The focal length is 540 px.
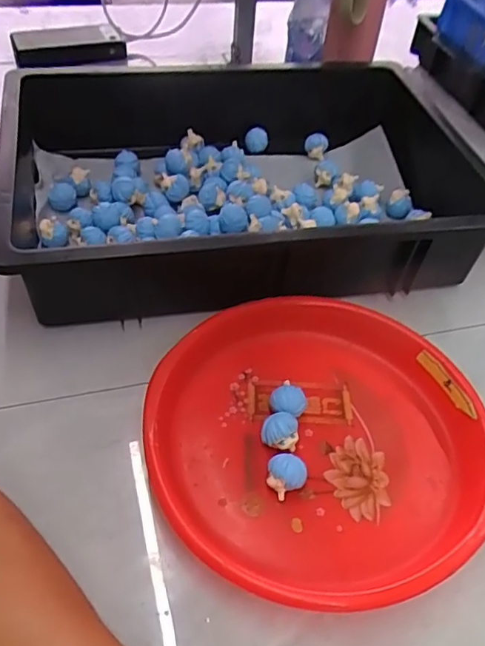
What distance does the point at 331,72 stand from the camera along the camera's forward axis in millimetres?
684

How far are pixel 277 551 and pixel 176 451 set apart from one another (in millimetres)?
98

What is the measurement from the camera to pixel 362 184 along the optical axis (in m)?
0.615

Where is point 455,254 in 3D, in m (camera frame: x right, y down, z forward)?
(0.195, -0.062, 0.508)

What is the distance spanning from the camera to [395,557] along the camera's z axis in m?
0.361

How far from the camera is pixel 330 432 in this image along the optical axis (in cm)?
42.6

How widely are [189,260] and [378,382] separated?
19.1 centimetres

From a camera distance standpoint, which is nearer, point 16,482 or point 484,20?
point 16,482

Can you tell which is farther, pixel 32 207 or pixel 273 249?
pixel 32 207

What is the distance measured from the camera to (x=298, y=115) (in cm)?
67.6

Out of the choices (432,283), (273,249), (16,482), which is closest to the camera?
(16,482)

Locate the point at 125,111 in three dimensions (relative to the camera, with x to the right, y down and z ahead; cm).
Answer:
(-13.9, -24.9, 65.8)

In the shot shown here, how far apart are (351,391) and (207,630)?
0.720 ft

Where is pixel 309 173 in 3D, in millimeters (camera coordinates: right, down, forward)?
(82, -185, 692)

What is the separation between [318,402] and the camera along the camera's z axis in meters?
0.443

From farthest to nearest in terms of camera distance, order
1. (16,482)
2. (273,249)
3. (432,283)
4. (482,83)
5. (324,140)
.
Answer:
(482,83) → (324,140) → (432,283) → (273,249) → (16,482)

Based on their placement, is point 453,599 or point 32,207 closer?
point 453,599

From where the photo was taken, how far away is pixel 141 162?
64.4cm

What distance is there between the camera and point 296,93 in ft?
2.320

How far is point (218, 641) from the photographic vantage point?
0.321 meters

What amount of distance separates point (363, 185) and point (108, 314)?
0.322 metres

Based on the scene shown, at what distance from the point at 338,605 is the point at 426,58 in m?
0.837

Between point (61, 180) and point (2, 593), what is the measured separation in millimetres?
427
